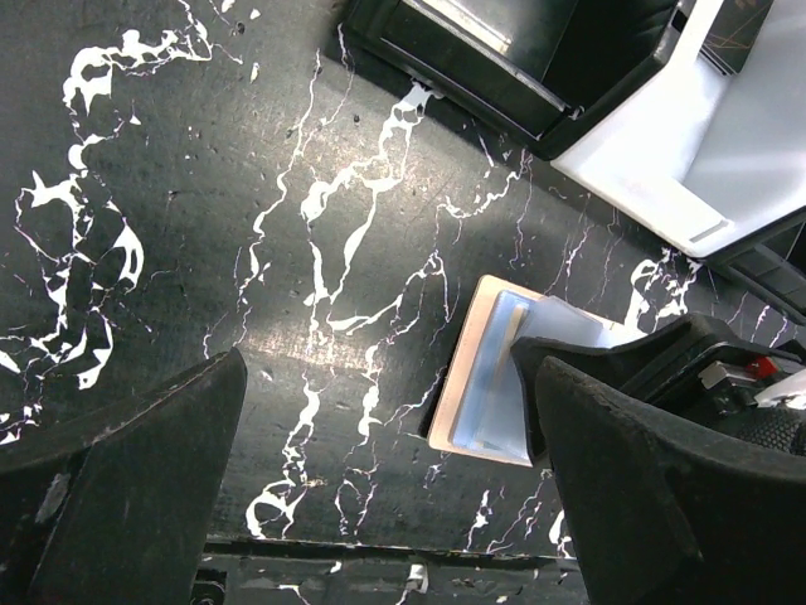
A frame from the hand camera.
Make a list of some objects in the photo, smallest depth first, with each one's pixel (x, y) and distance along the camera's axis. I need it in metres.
1. black plastic object: [543, 73], 0.265 m
2. white and black cabinet: [688, 117], 0.303 m

